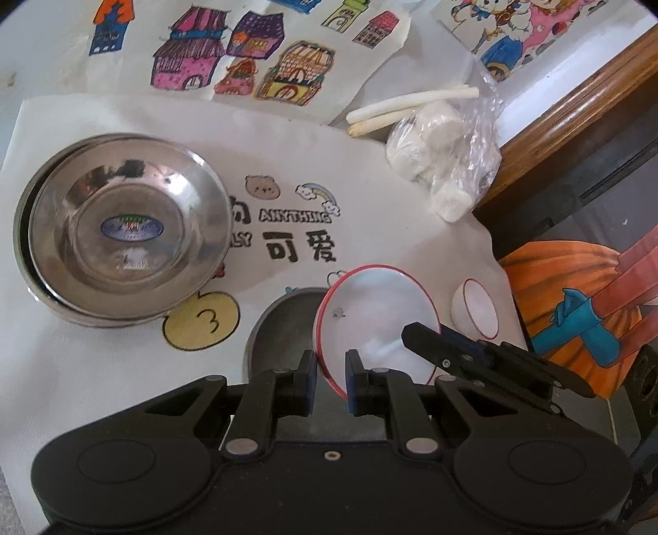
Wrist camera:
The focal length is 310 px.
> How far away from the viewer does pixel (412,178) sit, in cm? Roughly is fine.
approximately 49 cm
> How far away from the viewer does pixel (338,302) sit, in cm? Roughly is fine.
approximately 18 cm
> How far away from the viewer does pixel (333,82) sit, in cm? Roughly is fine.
approximately 36 cm
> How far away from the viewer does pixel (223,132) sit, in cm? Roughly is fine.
approximately 30 cm
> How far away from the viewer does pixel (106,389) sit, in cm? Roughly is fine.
approximately 15 cm
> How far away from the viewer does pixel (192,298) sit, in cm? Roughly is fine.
approximately 21 cm
